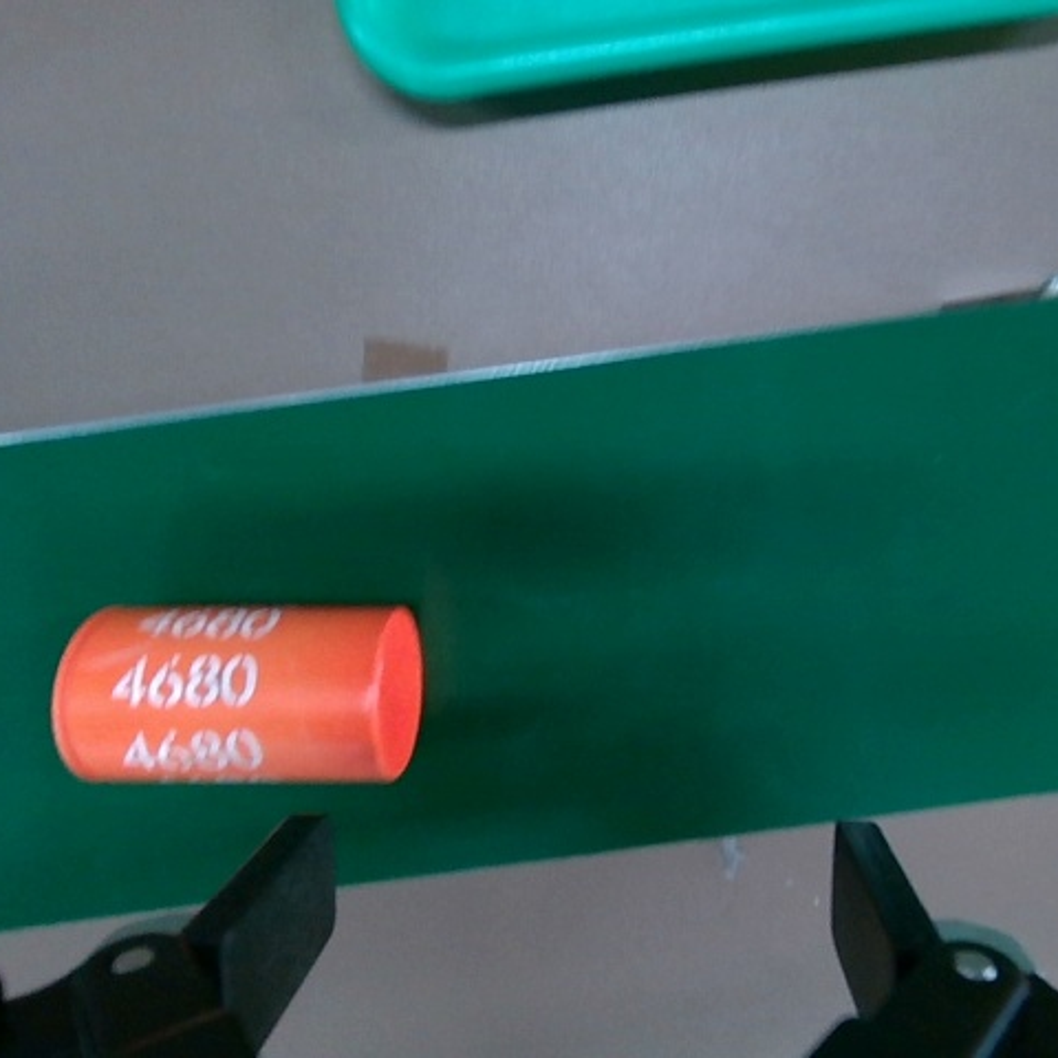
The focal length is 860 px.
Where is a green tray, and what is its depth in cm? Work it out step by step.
Position in the image: (1010, 549)
Opposite edges: (610, 360), (672, 839)
Span in pixels = √((672 - 610)² + (839 - 360)²) = 483 px
Physical span ≈ 14.4 cm
Distance = focal length · physical span / span in pixels = 860 · 14.4 / 483 = 25.6 cm
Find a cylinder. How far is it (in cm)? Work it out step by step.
Position in the image: (188, 693)
Opposite edges: (238, 607), (238, 781)
Span in pixels = 781 - 607 = 174 px
Physical span ≈ 4.4 cm
Distance = focal length · physical span / span in pixels = 860 · 4.4 / 174 = 21.7 cm
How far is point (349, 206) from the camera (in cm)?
28.7
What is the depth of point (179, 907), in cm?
26.2
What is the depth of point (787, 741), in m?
0.255
